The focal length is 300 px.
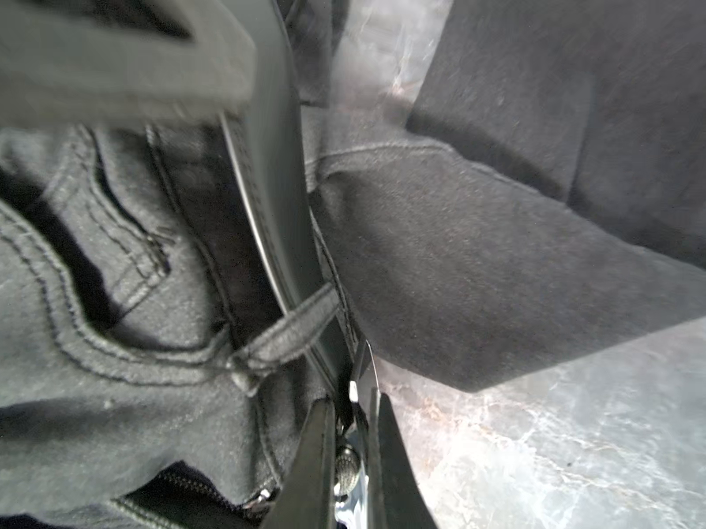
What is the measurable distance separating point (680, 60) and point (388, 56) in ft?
0.461

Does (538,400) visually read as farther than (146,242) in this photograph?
Yes

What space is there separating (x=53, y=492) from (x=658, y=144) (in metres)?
0.273

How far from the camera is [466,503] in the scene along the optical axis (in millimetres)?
166

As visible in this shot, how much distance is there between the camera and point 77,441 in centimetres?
7.9

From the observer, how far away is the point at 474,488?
0.166 meters

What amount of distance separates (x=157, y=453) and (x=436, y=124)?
0.579ft

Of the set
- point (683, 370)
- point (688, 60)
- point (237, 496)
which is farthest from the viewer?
point (683, 370)

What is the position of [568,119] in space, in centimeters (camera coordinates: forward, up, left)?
(15.4, 6.9, -11.0)

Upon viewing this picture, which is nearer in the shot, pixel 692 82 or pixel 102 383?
pixel 102 383

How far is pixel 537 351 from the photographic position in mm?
160

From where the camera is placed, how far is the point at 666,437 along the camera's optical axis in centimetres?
16.7

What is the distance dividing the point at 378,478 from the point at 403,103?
0.529 feet

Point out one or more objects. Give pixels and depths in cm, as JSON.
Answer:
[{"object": "metal button", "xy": [346, 462], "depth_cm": 7.4}]

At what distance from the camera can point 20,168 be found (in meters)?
0.071

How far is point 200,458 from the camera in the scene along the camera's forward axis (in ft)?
0.312

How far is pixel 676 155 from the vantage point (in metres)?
0.150

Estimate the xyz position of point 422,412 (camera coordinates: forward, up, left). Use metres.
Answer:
(0.165, -0.075, -0.038)
